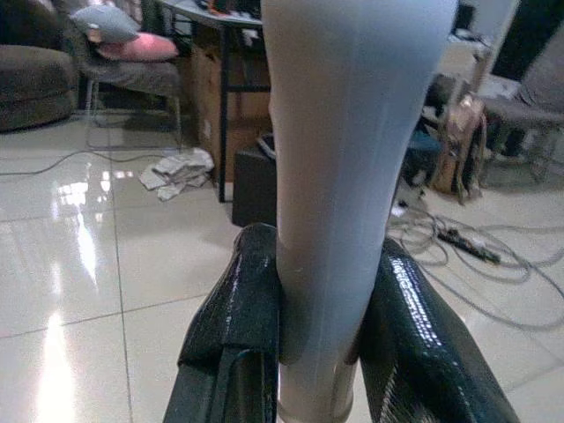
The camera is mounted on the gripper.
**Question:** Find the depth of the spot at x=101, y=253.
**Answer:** Around 108.0 cm.

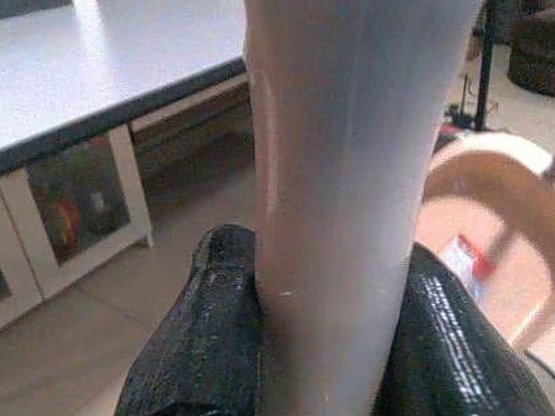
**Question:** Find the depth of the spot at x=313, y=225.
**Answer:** Around 6.3 cm.

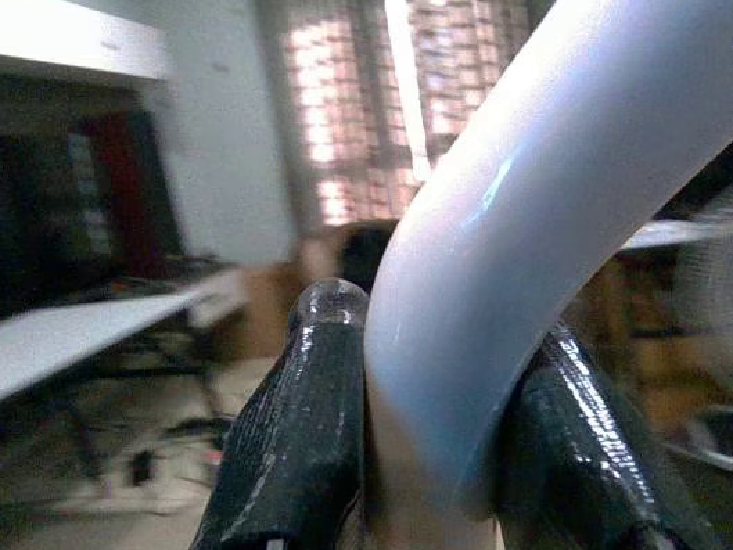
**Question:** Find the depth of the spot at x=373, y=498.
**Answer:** Around 7.6 cm.

